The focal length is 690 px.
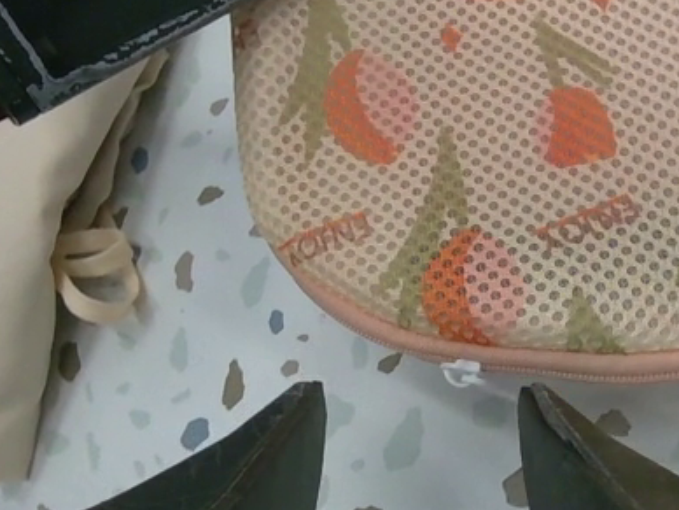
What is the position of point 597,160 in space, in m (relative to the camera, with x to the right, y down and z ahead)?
(0.058, -0.021, 0.151)

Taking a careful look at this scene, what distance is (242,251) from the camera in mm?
294

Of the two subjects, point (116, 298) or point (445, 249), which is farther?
point (116, 298)

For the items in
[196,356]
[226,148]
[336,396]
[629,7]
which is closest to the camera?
[629,7]

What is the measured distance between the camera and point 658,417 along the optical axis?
177mm

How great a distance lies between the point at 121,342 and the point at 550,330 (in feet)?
0.754

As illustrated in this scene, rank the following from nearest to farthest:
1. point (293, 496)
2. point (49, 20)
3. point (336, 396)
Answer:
1. point (293, 496)
2. point (49, 20)
3. point (336, 396)

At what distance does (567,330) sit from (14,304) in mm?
254

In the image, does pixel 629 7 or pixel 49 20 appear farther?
pixel 629 7

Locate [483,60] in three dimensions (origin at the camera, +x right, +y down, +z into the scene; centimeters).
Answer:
(3.5, -4.6, 16.5)

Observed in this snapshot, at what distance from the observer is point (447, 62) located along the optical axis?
16.7cm

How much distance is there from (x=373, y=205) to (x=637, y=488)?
3.59 inches

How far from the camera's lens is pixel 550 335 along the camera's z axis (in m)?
0.143

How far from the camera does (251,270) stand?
0.287m

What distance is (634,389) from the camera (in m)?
0.183

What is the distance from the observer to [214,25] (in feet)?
1.165

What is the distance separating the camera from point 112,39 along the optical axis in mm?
147

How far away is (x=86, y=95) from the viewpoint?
330mm

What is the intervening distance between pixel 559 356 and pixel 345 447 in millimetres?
110

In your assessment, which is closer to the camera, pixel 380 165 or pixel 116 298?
pixel 380 165

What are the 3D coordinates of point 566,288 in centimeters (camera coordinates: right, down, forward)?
(4.8, 0.7, 14.3)

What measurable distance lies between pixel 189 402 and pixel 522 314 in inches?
7.04

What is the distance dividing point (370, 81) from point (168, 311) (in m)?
0.175
